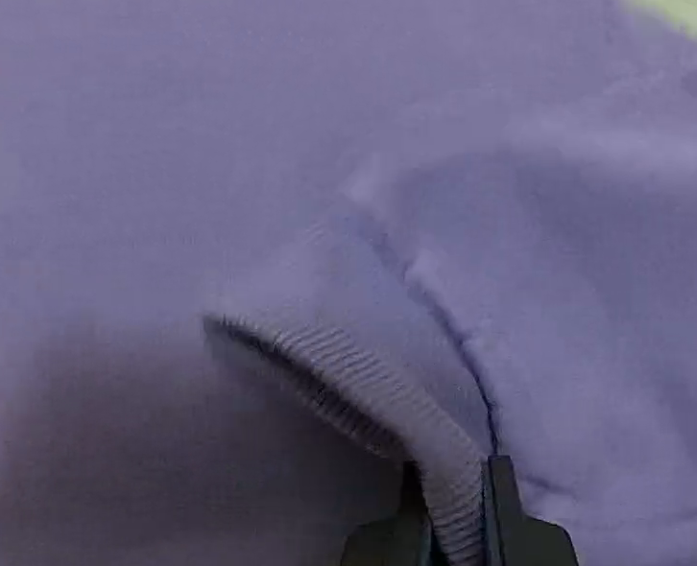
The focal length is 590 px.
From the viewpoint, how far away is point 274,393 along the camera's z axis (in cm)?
14.1

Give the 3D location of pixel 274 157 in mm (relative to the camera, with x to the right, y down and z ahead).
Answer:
(-21, -35, 162)

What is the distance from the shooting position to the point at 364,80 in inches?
6.95

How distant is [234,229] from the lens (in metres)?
0.153

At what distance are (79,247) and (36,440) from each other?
0.165 feet

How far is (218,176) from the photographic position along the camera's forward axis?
0.157 metres

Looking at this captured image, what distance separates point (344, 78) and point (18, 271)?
0.109 metres

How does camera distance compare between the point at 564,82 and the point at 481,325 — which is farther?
the point at 564,82

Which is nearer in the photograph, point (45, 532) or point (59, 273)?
point (45, 532)

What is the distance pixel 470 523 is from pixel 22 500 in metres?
0.104

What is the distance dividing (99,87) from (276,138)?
0.191 feet

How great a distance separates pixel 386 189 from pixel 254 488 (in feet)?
0.282

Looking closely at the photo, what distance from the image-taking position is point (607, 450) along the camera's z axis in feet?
0.452

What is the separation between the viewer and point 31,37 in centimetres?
16.0

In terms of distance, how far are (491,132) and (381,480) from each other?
10.7 centimetres

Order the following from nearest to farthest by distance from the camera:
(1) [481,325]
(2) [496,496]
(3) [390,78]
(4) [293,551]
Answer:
(2) [496,496], (4) [293,551], (1) [481,325], (3) [390,78]

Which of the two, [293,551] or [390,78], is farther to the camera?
[390,78]

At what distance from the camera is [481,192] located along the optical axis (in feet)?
0.549

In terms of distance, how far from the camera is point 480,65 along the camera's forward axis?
0.188 metres

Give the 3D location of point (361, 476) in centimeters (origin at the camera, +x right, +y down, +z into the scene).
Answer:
(0.2, 4.7, 13.9)

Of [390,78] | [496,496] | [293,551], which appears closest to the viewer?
[496,496]

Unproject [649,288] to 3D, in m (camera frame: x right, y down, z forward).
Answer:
(0.090, 0.001, 0.161)

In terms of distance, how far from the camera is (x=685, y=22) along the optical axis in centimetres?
25.7
